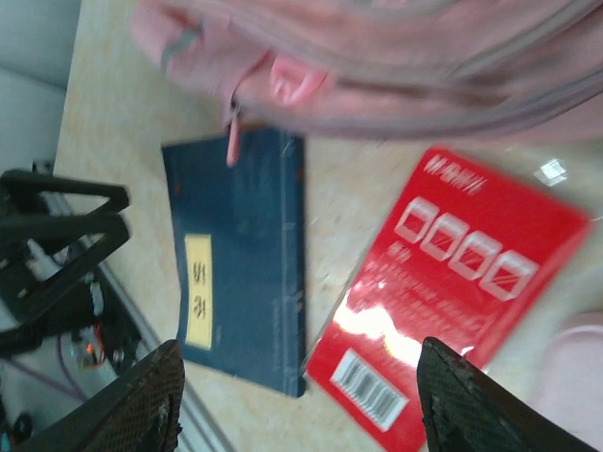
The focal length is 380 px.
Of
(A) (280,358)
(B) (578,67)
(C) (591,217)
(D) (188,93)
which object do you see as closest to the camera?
(B) (578,67)

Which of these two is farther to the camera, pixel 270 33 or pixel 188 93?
pixel 188 93

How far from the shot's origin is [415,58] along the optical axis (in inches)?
6.18

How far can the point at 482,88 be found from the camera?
145mm

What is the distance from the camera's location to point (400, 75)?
0.163 meters

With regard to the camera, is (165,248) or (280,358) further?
(165,248)

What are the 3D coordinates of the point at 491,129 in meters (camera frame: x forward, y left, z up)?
(0.149, -0.076, 0.039)

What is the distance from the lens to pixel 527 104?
135 mm

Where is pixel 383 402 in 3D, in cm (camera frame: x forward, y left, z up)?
(20.7, -4.6, -9.8)

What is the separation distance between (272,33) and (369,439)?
242 millimetres

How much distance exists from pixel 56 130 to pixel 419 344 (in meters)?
0.638

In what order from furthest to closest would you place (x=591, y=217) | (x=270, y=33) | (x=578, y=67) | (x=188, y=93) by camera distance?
1. (x=188, y=93)
2. (x=270, y=33)
3. (x=591, y=217)
4. (x=578, y=67)

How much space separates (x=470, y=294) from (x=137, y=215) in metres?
0.343

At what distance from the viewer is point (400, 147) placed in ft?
0.672

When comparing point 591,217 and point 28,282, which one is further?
point 28,282

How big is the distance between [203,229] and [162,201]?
0.080m

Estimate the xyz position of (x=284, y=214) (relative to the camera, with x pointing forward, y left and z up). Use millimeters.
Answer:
(253, 12, 7)

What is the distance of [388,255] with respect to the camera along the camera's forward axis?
0.666 feet

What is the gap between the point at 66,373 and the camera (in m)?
0.564

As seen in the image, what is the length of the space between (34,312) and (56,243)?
0.149 feet

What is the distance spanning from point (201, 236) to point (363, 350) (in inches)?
6.76

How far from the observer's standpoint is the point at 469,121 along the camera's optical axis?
5.98 inches

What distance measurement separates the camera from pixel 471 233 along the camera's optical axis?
0.578ft
